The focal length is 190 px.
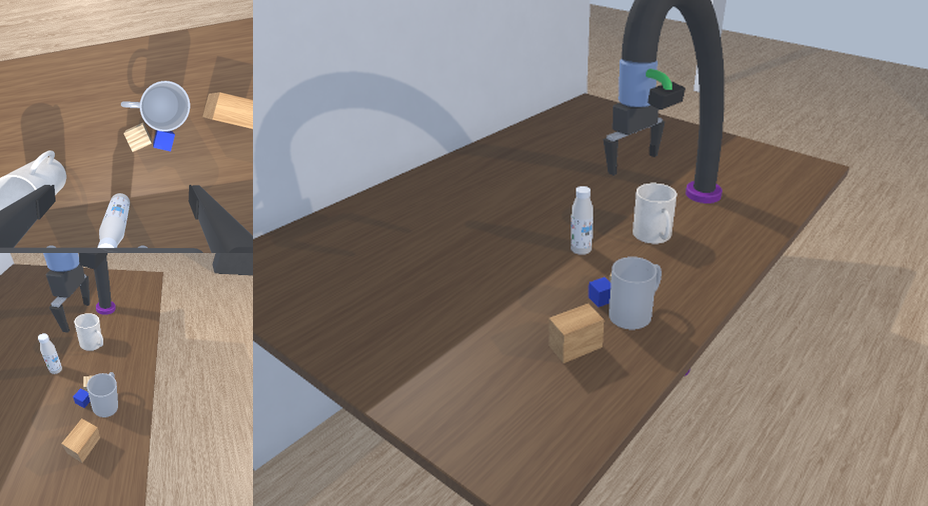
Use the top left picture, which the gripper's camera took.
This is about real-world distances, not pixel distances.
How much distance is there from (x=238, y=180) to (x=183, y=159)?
0.433 feet

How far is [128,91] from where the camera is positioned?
15.76 inches

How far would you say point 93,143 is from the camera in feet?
1.394

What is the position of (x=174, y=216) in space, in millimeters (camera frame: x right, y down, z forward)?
(111, 208, 425)

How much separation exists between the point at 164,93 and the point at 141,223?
30.3 centimetres

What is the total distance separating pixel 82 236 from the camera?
0.458 m

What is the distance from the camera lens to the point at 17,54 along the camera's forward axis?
1.047m

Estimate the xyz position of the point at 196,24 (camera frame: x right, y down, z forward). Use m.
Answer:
(0.356, -0.515, 0.917)

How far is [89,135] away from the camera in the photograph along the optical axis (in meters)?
0.423

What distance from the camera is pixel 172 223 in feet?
1.403

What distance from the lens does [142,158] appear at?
16.38 inches

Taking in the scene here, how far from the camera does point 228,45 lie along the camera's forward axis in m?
0.364

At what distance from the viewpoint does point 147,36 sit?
382 millimetres

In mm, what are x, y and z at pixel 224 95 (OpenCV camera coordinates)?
(175, -56, 317)
